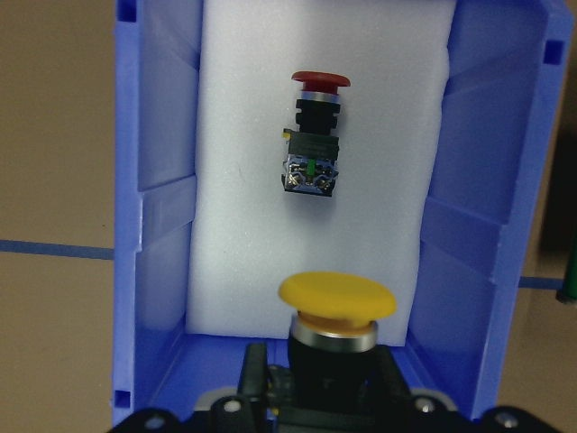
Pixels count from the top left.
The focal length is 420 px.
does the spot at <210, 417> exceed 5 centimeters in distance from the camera Yep.
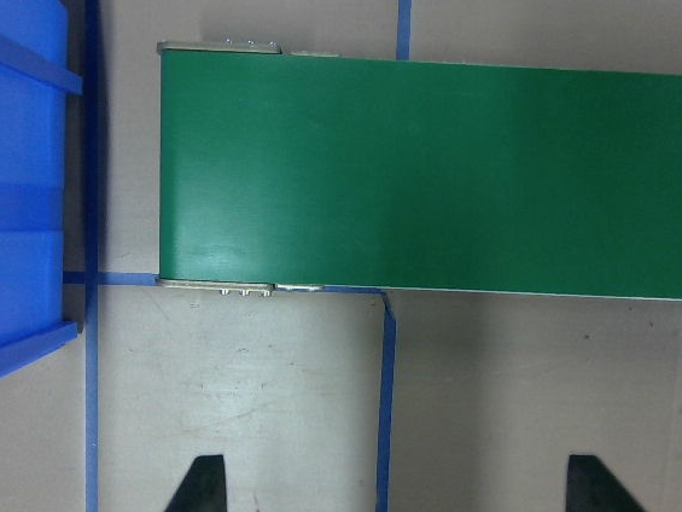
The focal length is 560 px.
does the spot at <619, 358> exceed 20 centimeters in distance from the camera Yep.
